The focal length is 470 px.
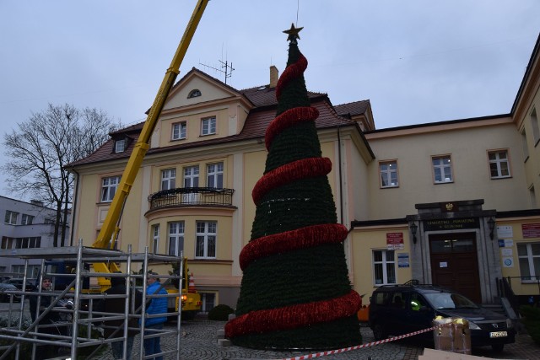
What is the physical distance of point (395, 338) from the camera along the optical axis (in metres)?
9.54

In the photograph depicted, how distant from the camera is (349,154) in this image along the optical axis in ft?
69.7

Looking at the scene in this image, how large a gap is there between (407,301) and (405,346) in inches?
45.0

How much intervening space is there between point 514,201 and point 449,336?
619 inches

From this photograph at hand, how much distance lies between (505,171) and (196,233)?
15207 mm

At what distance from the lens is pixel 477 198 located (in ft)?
74.5

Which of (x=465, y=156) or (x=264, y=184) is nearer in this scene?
(x=264, y=184)

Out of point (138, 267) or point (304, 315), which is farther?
point (138, 267)

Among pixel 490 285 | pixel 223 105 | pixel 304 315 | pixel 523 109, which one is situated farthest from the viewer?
pixel 223 105

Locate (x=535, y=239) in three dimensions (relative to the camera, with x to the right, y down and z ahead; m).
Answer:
(9.94, 2.24, 17.70)

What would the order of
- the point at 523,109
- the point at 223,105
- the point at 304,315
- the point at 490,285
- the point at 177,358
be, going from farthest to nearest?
the point at 223,105 > the point at 523,109 > the point at 490,285 > the point at 304,315 > the point at 177,358

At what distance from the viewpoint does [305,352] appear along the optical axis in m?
10.0

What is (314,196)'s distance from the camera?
37.3ft

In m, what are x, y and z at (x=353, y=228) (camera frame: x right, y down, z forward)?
(3.55, 2.09, 20.22)

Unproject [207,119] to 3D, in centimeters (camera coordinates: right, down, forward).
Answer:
(-332, -325, 2533)

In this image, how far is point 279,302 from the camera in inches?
413

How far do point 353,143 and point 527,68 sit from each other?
7.47 meters

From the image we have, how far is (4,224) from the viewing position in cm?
5734

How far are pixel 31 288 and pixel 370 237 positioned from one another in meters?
18.5

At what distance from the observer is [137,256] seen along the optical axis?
794cm

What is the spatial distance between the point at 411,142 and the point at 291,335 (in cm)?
1675

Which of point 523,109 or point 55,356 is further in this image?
point 523,109

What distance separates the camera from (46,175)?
35031 millimetres
